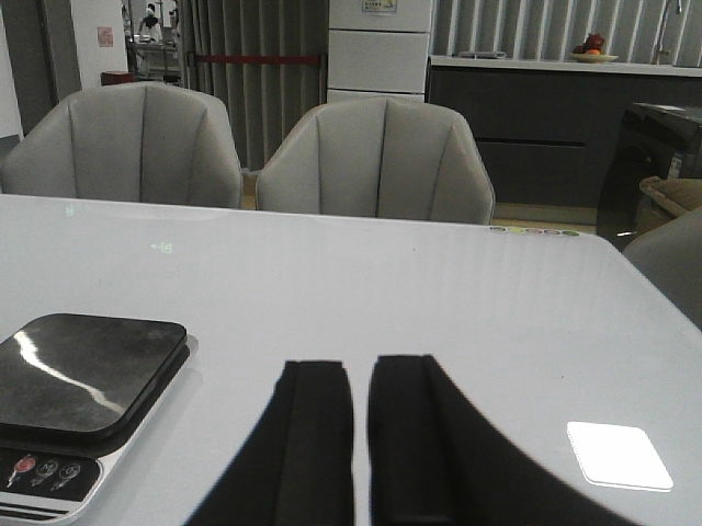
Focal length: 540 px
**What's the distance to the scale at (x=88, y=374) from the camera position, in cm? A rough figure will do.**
That's 40 cm.

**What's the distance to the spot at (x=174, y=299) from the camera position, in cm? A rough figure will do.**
That's 60 cm.

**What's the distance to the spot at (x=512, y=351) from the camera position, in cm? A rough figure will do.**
That's 53 cm.

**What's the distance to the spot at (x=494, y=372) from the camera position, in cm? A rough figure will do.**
That's 49 cm.

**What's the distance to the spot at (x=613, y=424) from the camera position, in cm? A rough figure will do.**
That's 43 cm.

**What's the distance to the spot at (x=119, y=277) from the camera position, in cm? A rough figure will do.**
That's 65 cm.

